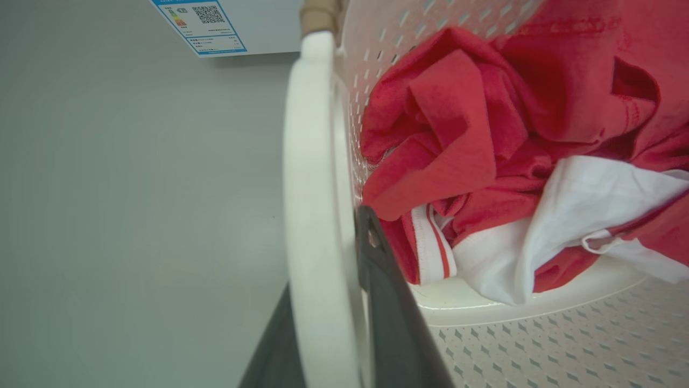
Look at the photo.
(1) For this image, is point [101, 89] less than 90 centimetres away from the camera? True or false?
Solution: true
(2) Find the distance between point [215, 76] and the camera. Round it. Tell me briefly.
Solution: Somewhere near 37 centimetres.
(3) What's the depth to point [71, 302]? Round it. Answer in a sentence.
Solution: Its depth is about 33 centimetres.
